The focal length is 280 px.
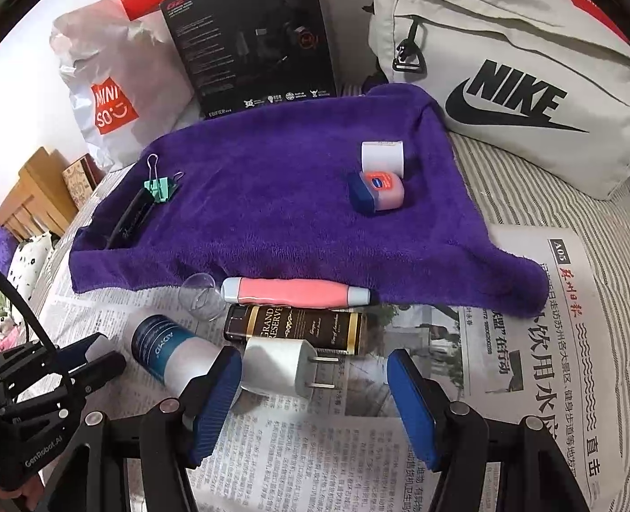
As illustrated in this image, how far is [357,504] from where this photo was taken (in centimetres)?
8.5

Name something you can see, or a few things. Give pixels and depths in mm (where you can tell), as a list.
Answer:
- clear cap [202, 293]
- white wall charger [277, 367]: 114 mm
- newspaper [309, 469]: 100 mm
- dark gold-labelled lighter [295, 329]: 140 mm
- pink tube [295, 291]: 149 mm

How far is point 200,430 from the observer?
6.4 cm

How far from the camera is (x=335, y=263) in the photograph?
135 mm

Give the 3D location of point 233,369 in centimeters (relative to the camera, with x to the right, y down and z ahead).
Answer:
(-3.3, 4.6, 10.1)

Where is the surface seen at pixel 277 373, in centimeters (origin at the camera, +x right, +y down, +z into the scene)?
(-1.7, 5.2, 11.3)

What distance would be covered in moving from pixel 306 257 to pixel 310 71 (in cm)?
30.4

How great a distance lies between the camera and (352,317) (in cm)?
13.8

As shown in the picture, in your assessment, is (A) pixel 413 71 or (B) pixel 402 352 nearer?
(B) pixel 402 352

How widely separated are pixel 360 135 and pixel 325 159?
0.160ft

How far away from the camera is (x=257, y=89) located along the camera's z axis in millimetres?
339

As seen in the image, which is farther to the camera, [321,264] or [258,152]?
[258,152]

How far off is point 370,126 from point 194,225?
0.627ft

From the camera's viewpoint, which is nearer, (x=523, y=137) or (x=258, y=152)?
(x=523, y=137)

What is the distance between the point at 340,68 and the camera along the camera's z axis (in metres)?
0.363

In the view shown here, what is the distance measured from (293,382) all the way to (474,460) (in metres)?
0.081

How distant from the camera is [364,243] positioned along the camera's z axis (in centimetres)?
13.0

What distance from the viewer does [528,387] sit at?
0.327 ft
